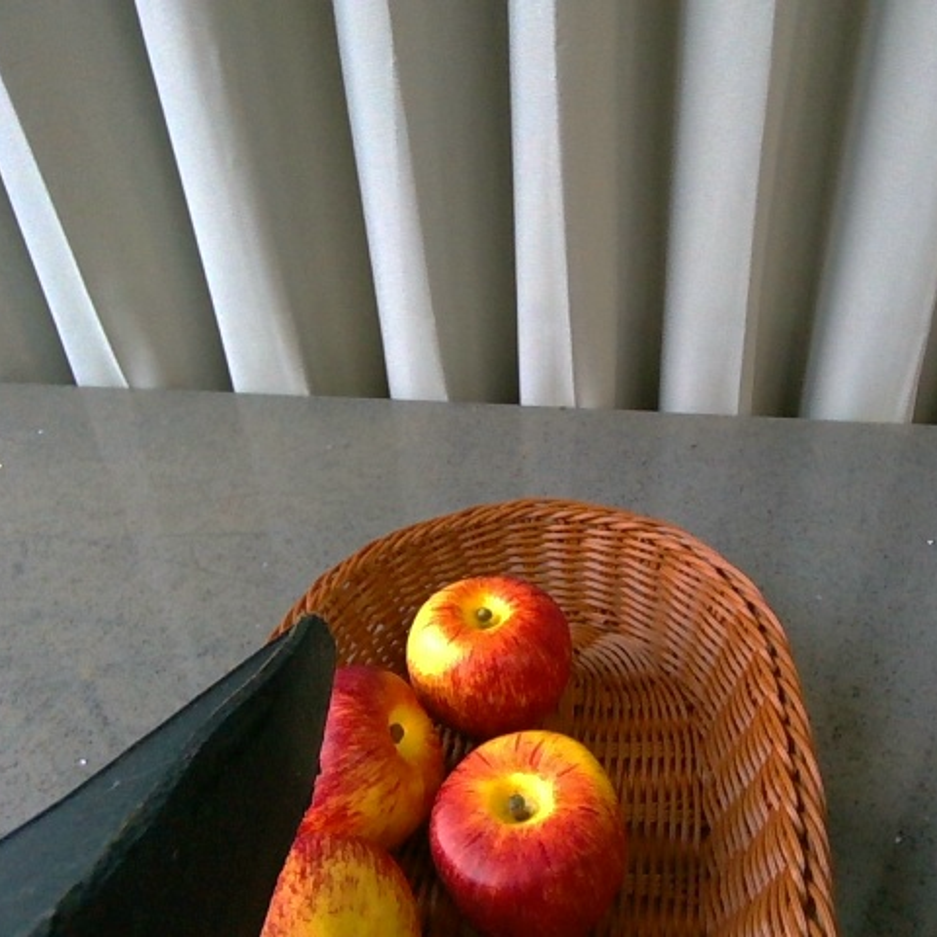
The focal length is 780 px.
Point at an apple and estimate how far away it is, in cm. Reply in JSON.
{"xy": [526, 824], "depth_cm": 26.1}
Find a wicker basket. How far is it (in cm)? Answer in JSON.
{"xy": [682, 693], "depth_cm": 38.8}
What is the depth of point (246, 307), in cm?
67.4
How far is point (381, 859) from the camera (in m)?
0.253
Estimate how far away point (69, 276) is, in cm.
65.7
